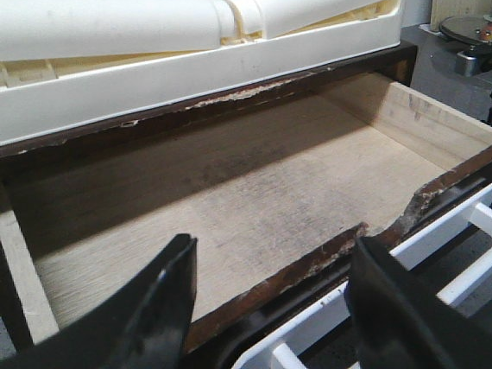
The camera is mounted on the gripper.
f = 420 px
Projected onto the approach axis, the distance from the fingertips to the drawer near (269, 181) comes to 21.3 cm.
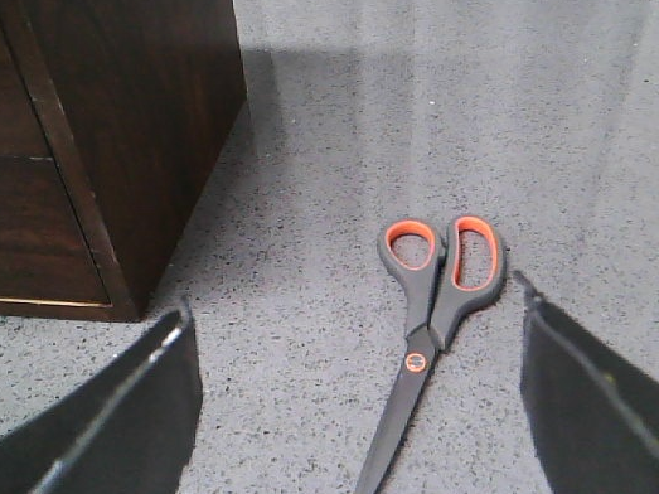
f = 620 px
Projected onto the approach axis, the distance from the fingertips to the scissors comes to 19.4 cm.
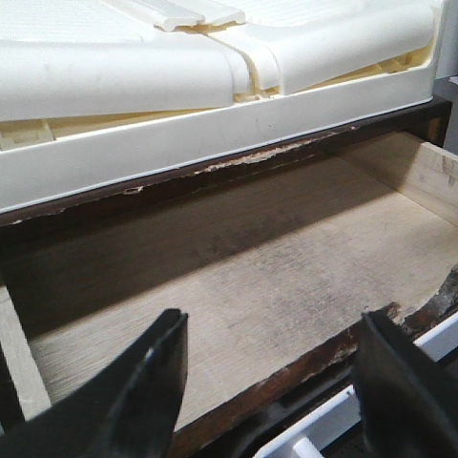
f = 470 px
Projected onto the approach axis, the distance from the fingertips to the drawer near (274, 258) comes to 20.5 cm.
